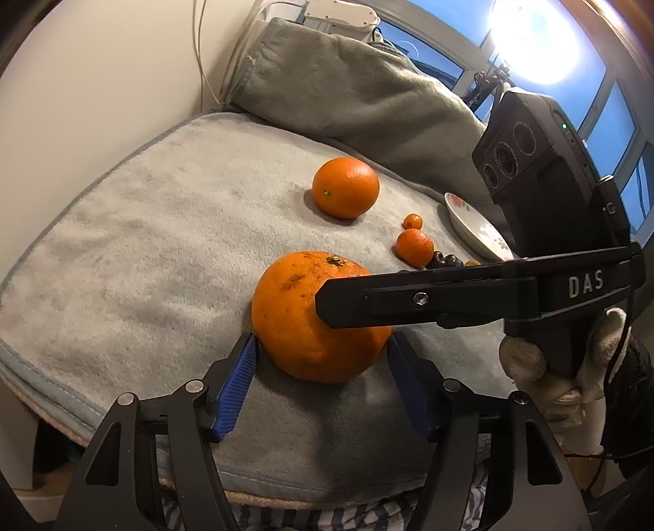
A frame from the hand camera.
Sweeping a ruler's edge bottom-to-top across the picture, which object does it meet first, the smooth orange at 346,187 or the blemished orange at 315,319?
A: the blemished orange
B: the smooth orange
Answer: A
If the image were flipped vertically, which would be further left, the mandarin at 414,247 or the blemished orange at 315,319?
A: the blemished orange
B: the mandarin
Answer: A
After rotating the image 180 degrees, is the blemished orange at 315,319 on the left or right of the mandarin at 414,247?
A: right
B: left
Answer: A
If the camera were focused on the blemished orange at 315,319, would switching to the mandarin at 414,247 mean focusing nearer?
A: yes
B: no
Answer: B
